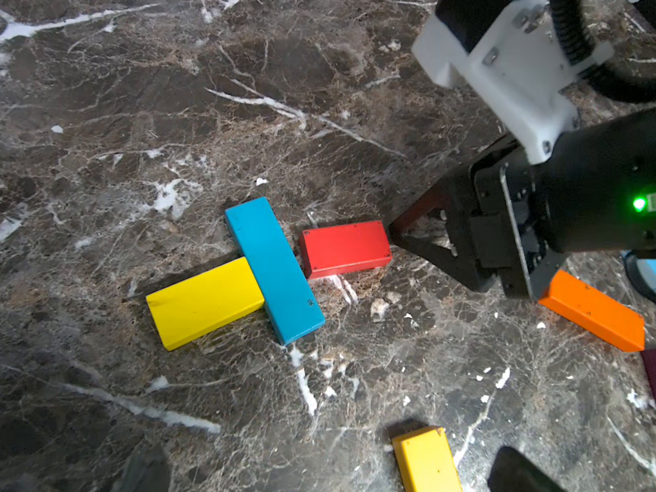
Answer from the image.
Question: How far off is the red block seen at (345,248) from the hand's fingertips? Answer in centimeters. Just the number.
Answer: 14.7

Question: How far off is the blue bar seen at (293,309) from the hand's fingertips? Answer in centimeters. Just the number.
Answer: 11.3

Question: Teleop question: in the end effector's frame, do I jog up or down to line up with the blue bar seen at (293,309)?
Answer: down

